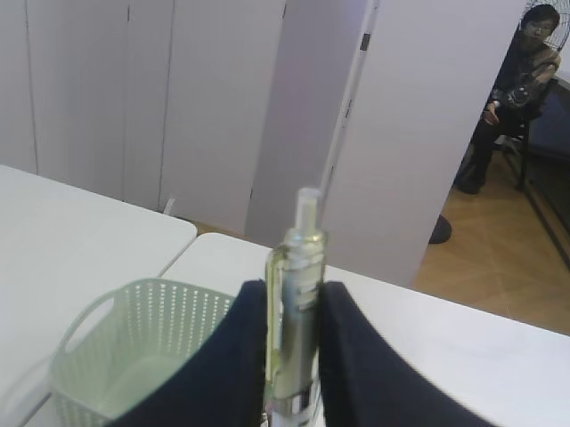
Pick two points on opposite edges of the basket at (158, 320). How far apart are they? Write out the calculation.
True size ≈ 15.5 cm
Opposite edges: (55, 407), (192, 286)
Size in the image = √((192 − 55)² + (407 − 286)²) = 183 px
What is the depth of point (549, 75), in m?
2.54
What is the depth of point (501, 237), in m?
2.44
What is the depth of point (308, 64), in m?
1.44
